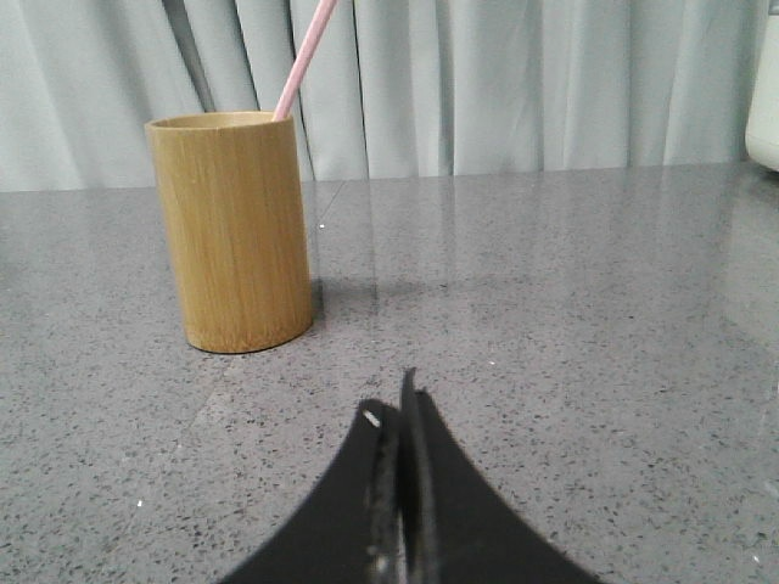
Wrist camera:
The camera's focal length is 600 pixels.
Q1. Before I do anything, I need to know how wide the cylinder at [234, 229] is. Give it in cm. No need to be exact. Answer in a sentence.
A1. In reality, the cylinder at [234, 229] is 8 cm wide.

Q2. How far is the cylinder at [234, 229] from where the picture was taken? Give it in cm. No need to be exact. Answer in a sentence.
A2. The camera is separated from the cylinder at [234, 229] by 33 cm.

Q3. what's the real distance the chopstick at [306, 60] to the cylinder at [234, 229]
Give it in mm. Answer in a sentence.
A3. The cylinder at [234, 229] lies at a distance from the chopstick at [306, 60] of about 100 mm.

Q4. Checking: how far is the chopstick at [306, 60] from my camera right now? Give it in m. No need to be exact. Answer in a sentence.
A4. The camera sees the chopstick at [306, 60] at a depth of 0.33 m.

